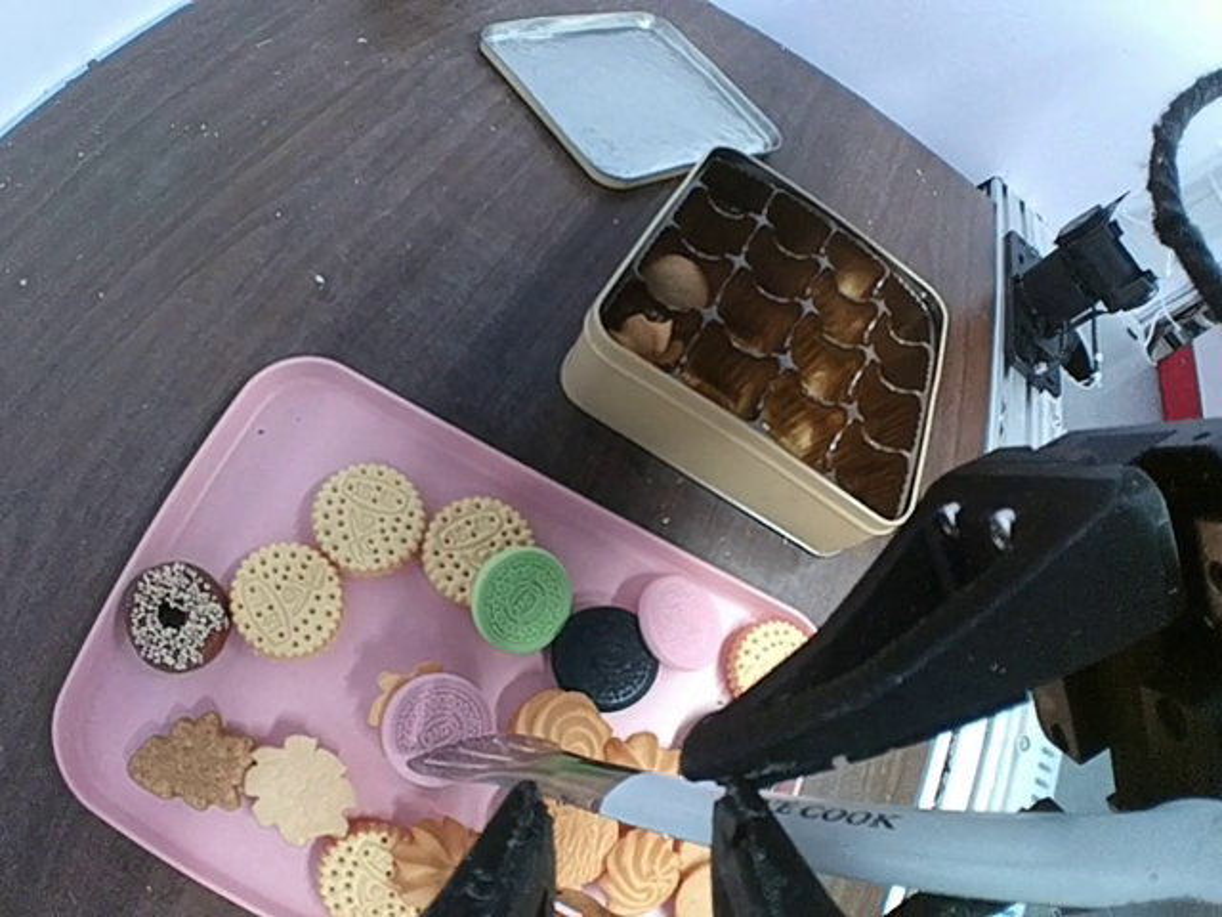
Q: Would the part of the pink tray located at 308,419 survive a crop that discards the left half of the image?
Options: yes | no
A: no
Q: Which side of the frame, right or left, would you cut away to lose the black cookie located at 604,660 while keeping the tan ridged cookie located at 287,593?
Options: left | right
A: right
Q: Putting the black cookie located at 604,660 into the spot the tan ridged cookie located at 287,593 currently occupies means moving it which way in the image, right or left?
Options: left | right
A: left
